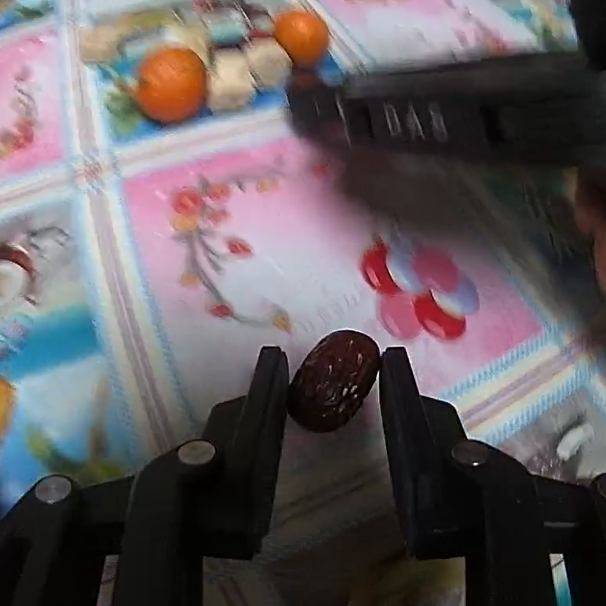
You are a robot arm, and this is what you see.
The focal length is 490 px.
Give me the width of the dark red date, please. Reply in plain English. I'd estimate 0.7 inches.
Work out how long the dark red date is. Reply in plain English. Estimated 1.1 inches.
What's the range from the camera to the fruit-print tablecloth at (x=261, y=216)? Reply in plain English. I'd say 7.1 inches.
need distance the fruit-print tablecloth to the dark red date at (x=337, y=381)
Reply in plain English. I'd say 3.2 inches.
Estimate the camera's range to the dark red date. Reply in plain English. About 4.5 inches from the camera.
